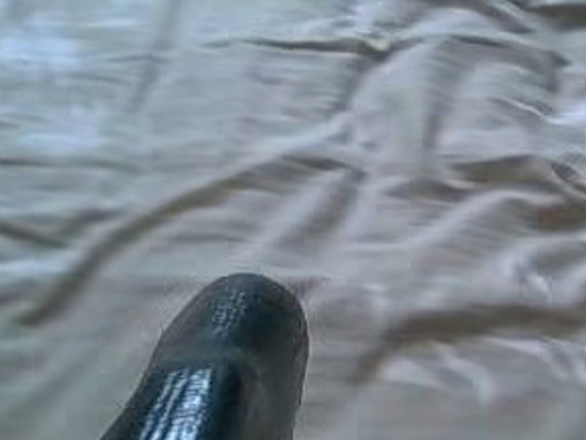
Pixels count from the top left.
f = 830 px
- Which one is farther, camera-wise: pixel (x=388, y=327) or pixel (x=57, y=95)? Reply in plain English.
- My answer is pixel (x=57, y=95).
- How far does the camera sit from pixel (x=485, y=249)? Reply in plain English.
- Pixel (x=485, y=249) sits about 45.1 cm away.
- How far into the scene is pixel (x=140, y=231), counting from the camera? Reply in plain English.
- It's roughly 48.5 cm from the lens.
- How far into the scene is pixel (x=510, y=227), counting from the camera? Reply in plain English.
- It's 46.2 cm away.
- Let me know the depth of pixel (x=81, y=249). Reply in plain English.
- Depth: 47.9 cm.
